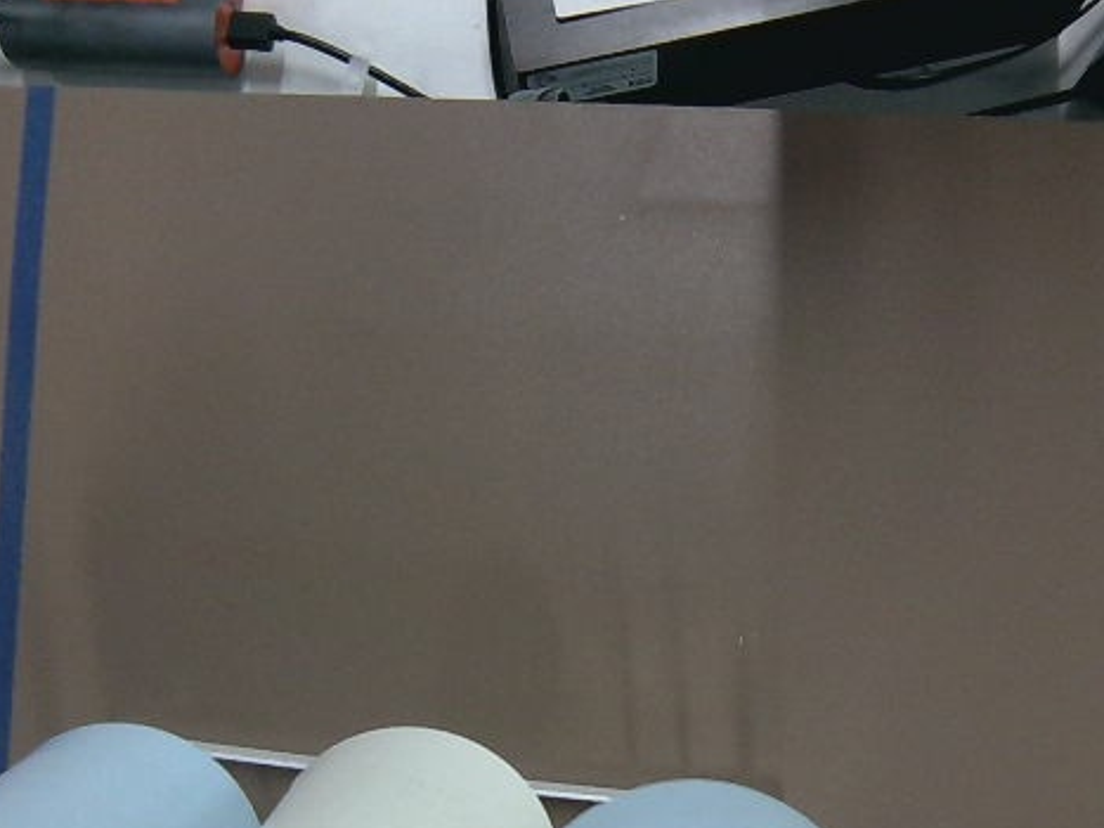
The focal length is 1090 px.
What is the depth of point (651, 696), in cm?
36.2
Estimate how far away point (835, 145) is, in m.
0.36
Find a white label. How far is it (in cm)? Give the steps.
Pixel: (620, 74)
Edge pixels: (553, 87), (655, 68)
Span in pixels = √((655 − 553)² + (87 − 68)²) = 104 px
Actual span ≈ 4.0 cm
Depth = focal length × actual span ÷ span in pixels = 1090 × 4.0 ÷ 104 = 41.9 cm
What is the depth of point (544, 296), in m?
0.36
